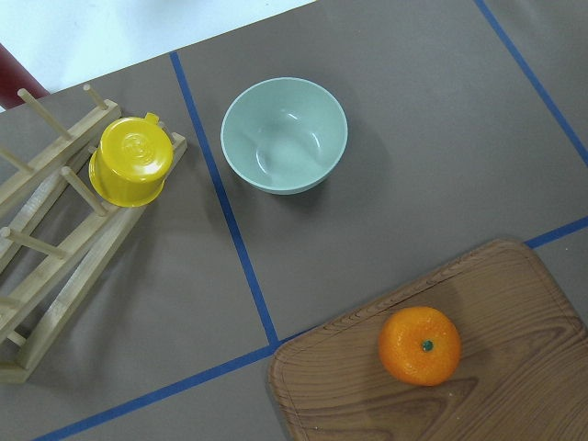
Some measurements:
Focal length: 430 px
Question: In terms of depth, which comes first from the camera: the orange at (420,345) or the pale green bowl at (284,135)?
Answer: The orange, I think.

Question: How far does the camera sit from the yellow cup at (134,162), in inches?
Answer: Its depth is about 15.7 in.

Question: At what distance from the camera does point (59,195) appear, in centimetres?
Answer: About 50.7 cm from the camera.

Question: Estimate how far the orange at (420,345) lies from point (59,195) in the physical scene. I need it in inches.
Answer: ~17.1 in

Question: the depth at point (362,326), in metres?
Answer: The camera is 0.430 m from point (362,326).

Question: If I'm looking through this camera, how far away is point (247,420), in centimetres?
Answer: Around 41.8 cm.

